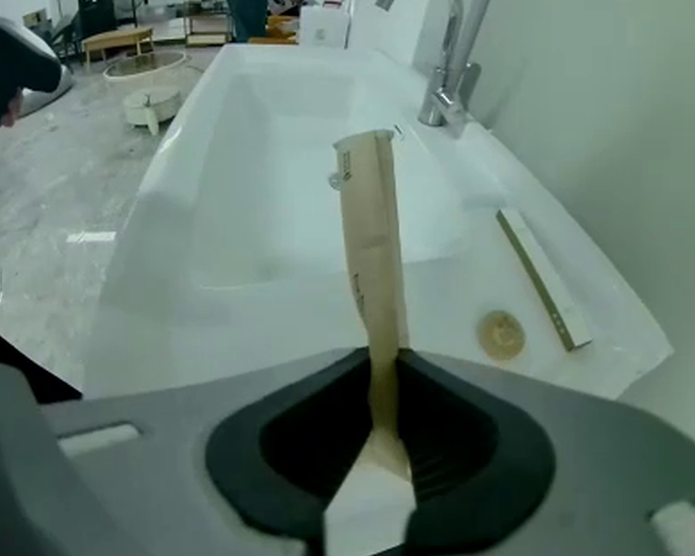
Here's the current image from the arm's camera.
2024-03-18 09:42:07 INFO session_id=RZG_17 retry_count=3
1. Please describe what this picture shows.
A gripper with dark jaws holds a long tan paper packet over a glossy white basin, with a pale wall on the right and a room with a grey floor in the background on the left.
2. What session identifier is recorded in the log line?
RZG_17
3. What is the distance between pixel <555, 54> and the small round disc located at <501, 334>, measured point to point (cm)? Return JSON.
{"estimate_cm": 49.7}
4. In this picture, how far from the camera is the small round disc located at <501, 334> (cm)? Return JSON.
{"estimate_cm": 23.3}
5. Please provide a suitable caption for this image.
A gripper holding a tan packet above a white basin.
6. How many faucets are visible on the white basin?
There is one faucet.
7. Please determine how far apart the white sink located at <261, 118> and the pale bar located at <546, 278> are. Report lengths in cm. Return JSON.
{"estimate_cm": 66.0}
